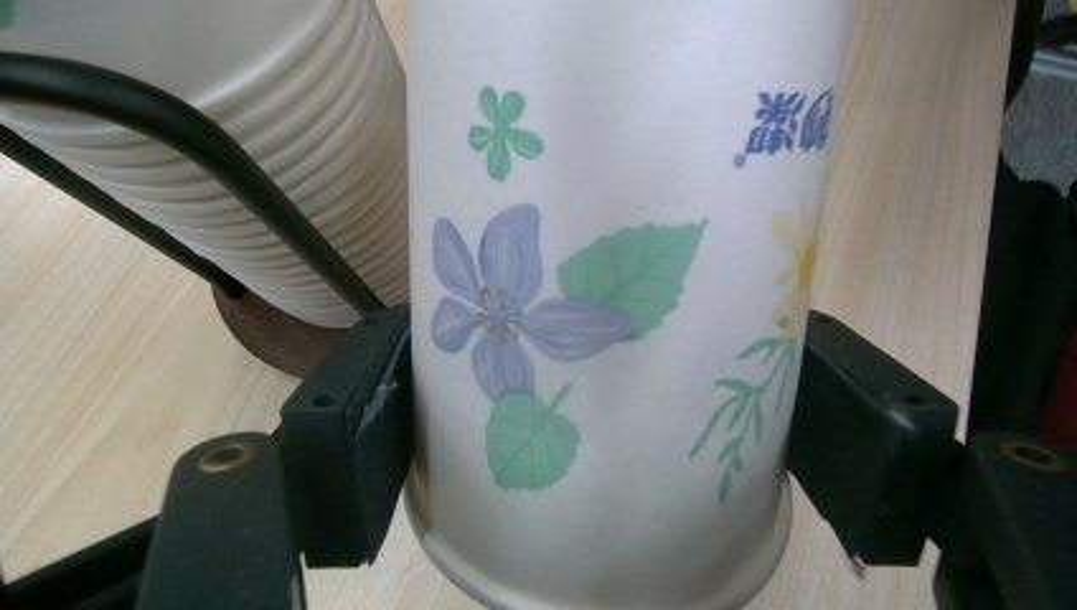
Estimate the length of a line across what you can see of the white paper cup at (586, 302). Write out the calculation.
Physical size ≈ 4.5 cm
Edge pixels: (413, 302), (807, 304)
Size in pixels = √((807 − 413)² + (304 − 302)²) = 394 px
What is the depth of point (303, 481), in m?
0.069
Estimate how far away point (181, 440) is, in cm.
18.0
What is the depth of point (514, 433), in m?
0.060
